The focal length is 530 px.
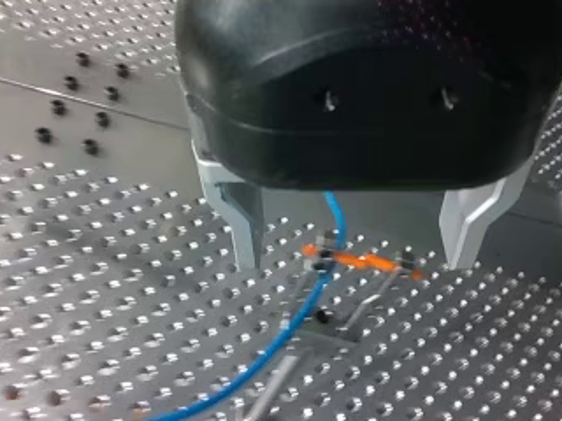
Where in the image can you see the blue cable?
(301, 320)

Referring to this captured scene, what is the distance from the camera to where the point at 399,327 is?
14.31 inches

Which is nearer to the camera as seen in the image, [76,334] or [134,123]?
[76,334]

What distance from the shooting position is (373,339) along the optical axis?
0.34m

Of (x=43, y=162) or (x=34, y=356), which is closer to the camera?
(x=34, y=356)

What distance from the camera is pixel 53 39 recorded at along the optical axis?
44.2cm

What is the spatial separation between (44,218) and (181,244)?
8.3cm

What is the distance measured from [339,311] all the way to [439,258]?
0.350 feet

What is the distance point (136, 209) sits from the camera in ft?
1.19

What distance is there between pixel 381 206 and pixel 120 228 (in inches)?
7.95

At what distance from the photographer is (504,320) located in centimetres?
38.7

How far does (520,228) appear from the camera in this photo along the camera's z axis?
0.46m

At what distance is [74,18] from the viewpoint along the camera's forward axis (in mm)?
467

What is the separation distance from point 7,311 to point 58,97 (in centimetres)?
17.6

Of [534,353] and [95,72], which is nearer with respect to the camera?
[534,353]

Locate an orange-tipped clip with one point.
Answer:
(359,260)

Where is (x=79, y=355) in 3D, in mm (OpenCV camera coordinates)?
(-107, 77, 291)

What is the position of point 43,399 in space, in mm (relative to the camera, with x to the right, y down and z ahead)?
(-118, 94, 272)

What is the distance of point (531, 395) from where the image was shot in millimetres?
350
